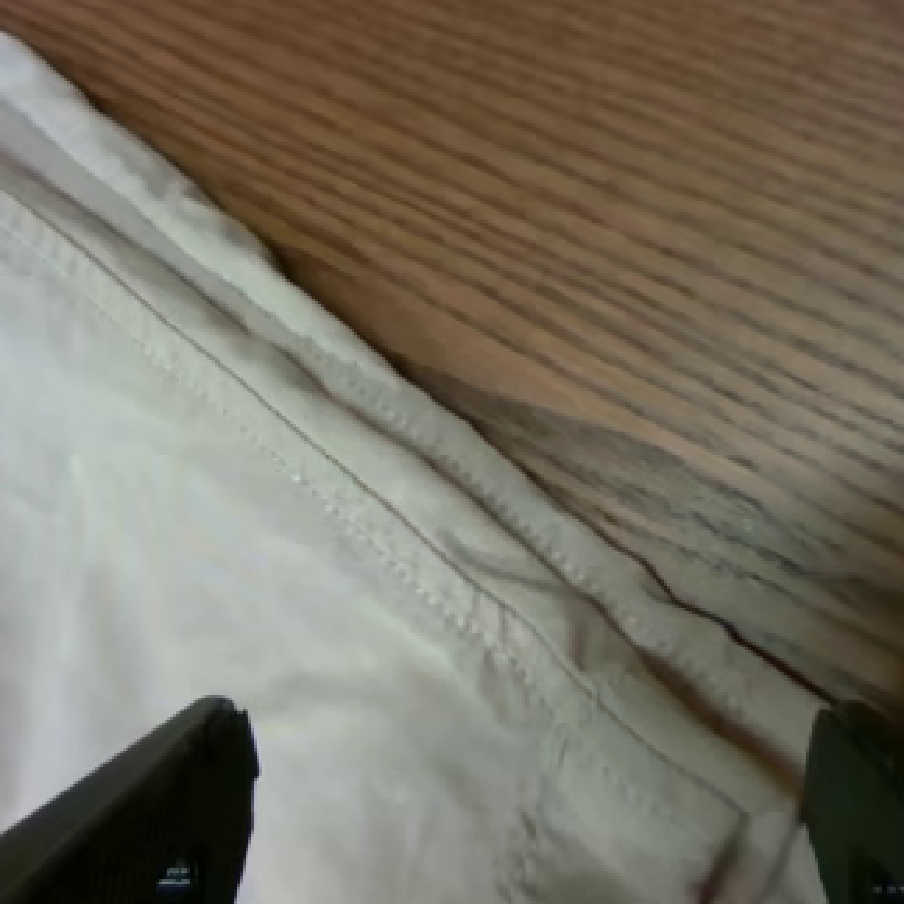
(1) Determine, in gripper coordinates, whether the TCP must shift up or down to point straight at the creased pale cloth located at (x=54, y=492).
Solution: down
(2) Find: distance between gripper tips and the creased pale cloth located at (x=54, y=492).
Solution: 14.1 centimeters
